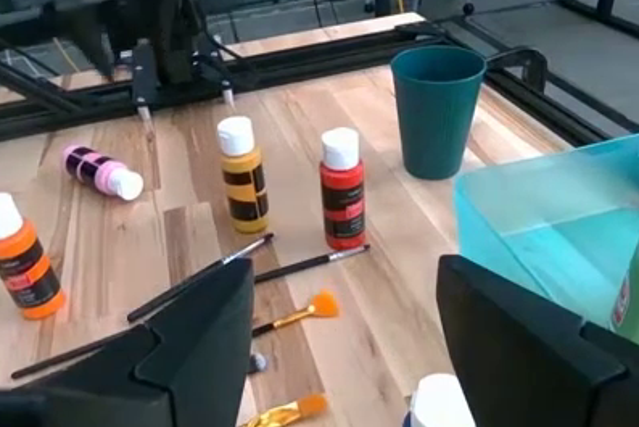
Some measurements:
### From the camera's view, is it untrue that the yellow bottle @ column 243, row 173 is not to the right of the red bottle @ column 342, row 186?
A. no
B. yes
A. no

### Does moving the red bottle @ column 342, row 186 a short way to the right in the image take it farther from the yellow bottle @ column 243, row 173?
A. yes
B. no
A. yes

